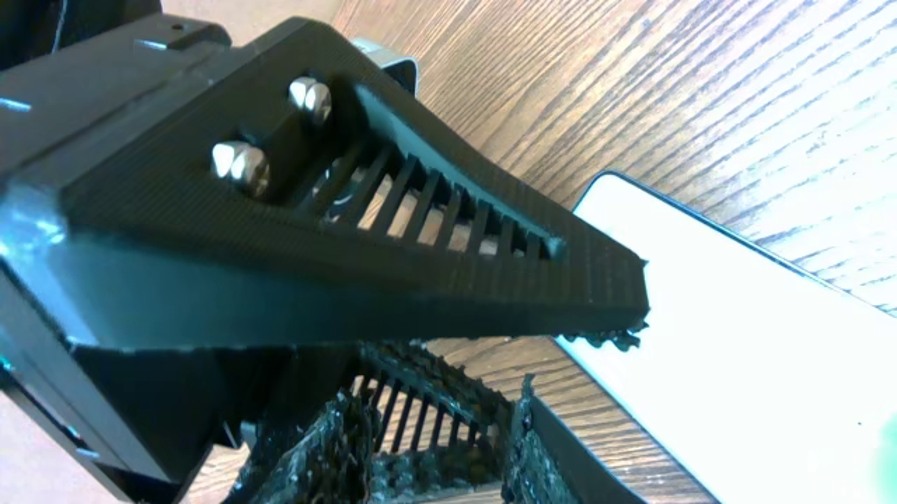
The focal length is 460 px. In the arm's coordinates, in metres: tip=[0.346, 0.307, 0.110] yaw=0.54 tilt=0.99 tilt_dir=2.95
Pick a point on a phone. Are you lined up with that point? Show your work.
Phone: pixel (754, 384)
Where the gripper would land if it went straight down: (680, 376)
Gap right in the picture ≈ 0.026 m
Gap up in the picture ≈ 0.000 m
Picture right, in the arm's axes = (cos(yaw), sin(yaw)) = (cos(0.54), sin(0.54)) = (0.858, 0.514)
Picture up, in the arm's axes = (-sin(yaw), cos(yaw)) = (-0.514, 0.858)
Move = gap right × picture right + gap up × picture up = 0.026 × (0.858, 0.514) + 0.000 × (-0.514, 0.858) = (0.022, 0.013) m
New position = tip + move = (0.346, 0.307) + (0.022, 0.013) = (0.368, 0.320) m
Length of the move = √(0.022² + 0.013²) = 0.026 m
Lined up (within 0.02 m)? 0.026 ≥ 0.02, so no
